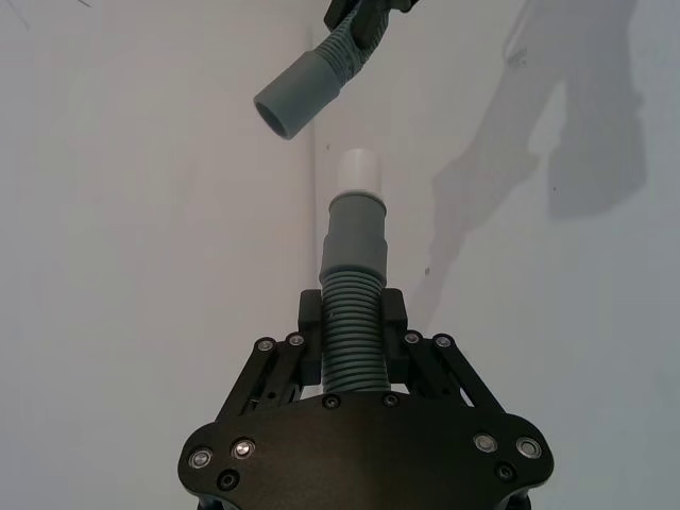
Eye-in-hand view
The point at (204, 403) is how far from the camera, in cm?
Answer: 38.3 cm.
In this picture, how far from the camera is the point at (36, 292), in cm?
Answer: 36.8 cm.
How much distance lies between the point at (204, 403) and the point at (396, 418), point to point, in cm?
Answer: 32.7 cm.
How far away from the viewer does the point at (162, 192) sit, in cm?
Answer: 46.7 cm.
